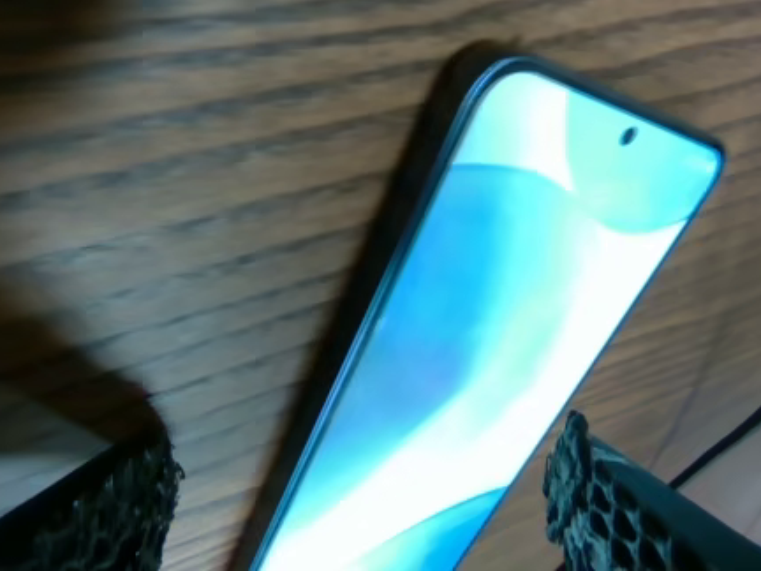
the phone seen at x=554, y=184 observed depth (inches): 3.8
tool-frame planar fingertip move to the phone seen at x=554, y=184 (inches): right 1.3 and up 1.6
